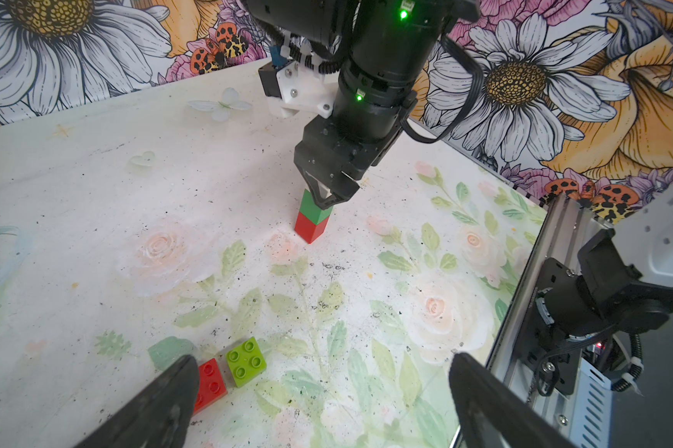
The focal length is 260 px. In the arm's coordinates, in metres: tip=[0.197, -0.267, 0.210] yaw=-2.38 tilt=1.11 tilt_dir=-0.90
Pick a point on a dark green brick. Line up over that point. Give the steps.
Dark green brick: pixel (311, 210)
Going straight down, the gripper lands at: (291, 404)
Error right in the picture ≈ 0.007 m
Error up in the picture ≈ 0.195 m
Picture right, in the arm's axes = (cos(yaw), sin(yaw)) = (cos(-2.38), sin(-2.38)) = (-0.724, -0.690)
Picture up, in the arm's axes = (-sin(yaw), cos(yaw)) = (0.690, -0.724)
Move = error right · picture right + error up · picture up = 0.007 · (-0.724, -0.690) + 0.195 · (0.690, -0.724) = (0.129, -0.146) m
Goal = tip + move = (0.197, -0.267) + (0.129, -0.146) = (0.326, -0.413) m
Distance to move = √(0.129² + (-0.146)²) = 0.195 m
Lined up before the move (within 0.02 m)? 0.195 ≥ 0.02, so no
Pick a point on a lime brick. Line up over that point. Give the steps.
Lime brick: pixel (247, 363)
Going straight down, the gripper lands at: (291, 404)
Error right in the picture ≈ -0.047 m
Error up in the picture ≈ 0.030 m
Picture right, in the arm's axes = (cos(yaw), sin(yaw)) = (cos(-2.38), sin(-2.38)) = (-0.724, -0.690)
Picture up, in the arm's axes = (-sin(yaw), cos(yaw)) = (0.690, -0.724)
Move = error right · picture right + error up · picture up = -0.047 · (-0.724, -0.690) + 0.030 · (0.690, -0.724) = (0.055, 0.011) m
Goal = tip + move = (0.197, -0.267) + (0.055, 0.011) = (0.252, -0.256) m
Distance to move = √(0.055² + 0.011²) = 0.056 m
Lined up before the move (within 0.02 m)? 0.056 ≥ 0.02, so no
